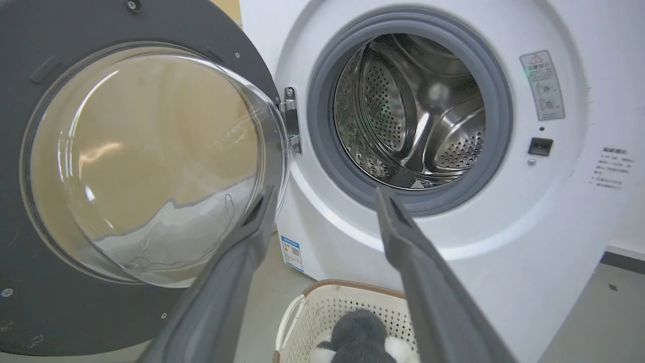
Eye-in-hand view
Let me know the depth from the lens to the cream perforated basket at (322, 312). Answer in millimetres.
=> 558 millimetres
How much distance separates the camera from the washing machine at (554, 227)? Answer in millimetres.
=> 309 millimetres
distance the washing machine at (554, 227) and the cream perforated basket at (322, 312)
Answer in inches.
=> 18.0 inches
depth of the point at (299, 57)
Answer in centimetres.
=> 45.4 centimetres
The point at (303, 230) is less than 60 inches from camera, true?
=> Yep
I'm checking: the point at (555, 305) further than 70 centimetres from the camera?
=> Nope
